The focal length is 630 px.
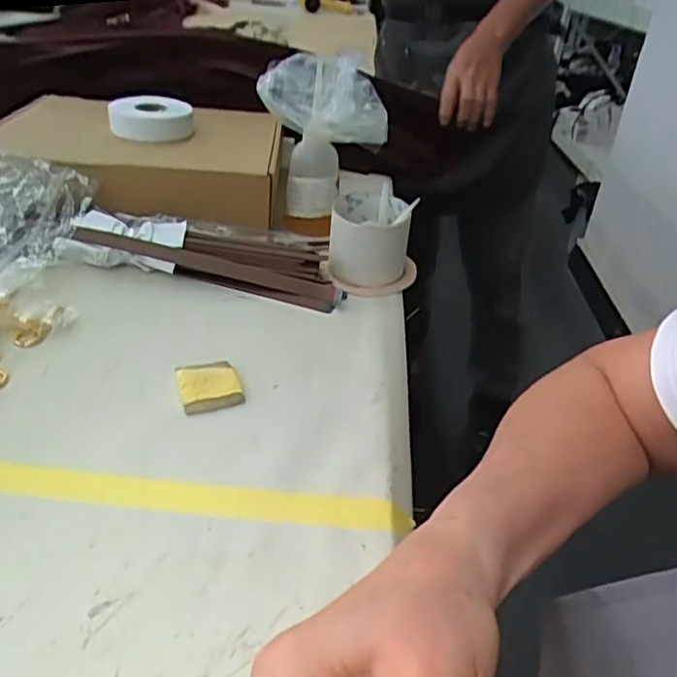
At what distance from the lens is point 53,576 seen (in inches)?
13.88

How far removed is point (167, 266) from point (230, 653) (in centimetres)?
39.6

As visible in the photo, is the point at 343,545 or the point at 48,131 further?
the point at 48,131

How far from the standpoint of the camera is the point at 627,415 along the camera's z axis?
363 millimetres

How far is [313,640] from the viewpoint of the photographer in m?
0.205

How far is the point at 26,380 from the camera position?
19.58 inches

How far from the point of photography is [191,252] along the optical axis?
62.2 centimetres

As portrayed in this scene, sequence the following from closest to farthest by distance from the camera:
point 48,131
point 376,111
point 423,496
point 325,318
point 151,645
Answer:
point 151,645
point 325,318
point 376,111
point 48,131
point 423,496

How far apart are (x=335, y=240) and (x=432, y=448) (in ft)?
4.426

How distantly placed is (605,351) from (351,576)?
8.23 inches

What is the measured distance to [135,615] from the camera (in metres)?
0.337

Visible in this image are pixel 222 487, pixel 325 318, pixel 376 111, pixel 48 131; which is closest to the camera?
pixel 222 487

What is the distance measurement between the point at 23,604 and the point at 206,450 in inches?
5.66

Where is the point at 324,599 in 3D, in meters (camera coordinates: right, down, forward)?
(-0.008, 0.145, 0.351)

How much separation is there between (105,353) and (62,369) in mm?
34

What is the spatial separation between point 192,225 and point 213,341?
172mm

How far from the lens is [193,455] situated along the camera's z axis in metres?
0.440

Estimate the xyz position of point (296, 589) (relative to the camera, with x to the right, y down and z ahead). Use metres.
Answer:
(-0.024, 0.141, 0.356)

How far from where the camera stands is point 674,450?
363 millimetres

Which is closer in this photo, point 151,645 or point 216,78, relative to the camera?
point 151,645

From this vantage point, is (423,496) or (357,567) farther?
(423,496)

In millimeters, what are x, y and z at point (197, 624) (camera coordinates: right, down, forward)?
(-75, 151, 335)

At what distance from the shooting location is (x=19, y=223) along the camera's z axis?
0.612m
